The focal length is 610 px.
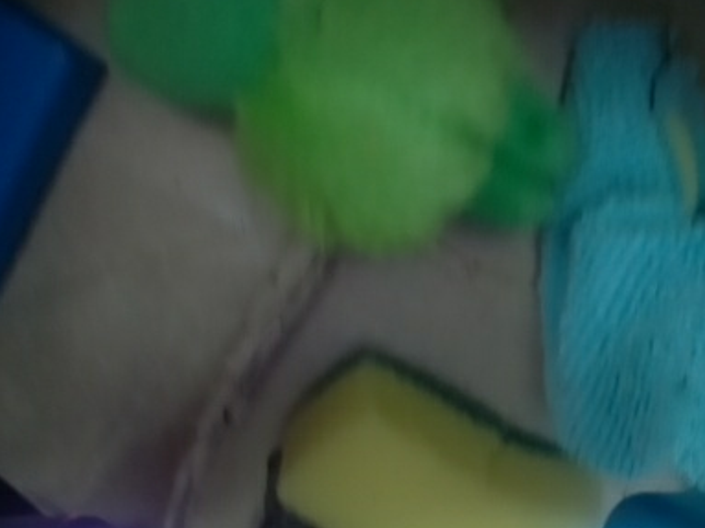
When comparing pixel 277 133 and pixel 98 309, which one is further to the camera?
pixel 98 309

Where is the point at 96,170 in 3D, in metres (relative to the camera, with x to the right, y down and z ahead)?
(-0.053, -0.020, 0.128)

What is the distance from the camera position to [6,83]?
4.40 inches

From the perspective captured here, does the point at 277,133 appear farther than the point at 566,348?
No

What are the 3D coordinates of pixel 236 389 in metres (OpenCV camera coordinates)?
(-0.025, 0.026, 0.128)

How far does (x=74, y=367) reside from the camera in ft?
0.440

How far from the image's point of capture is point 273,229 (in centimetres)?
12.8

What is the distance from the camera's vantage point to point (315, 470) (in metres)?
0.112

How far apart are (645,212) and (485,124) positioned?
0.039m

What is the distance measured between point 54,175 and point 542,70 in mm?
101

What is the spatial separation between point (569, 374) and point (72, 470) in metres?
0.113

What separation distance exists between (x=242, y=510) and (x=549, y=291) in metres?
0.087

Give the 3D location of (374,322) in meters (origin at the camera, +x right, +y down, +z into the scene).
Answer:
(0.005, 0.013, 0.132)

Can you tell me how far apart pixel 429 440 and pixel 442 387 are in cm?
2.3

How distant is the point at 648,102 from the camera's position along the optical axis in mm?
109

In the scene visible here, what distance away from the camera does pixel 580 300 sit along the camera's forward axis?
11.2 centimetres

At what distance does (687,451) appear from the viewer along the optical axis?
0.126m

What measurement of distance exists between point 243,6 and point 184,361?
0.076 m

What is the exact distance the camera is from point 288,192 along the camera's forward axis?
9.6 centimetres

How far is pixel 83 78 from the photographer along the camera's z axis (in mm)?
118

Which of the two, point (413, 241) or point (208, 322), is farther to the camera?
point (208, 322)
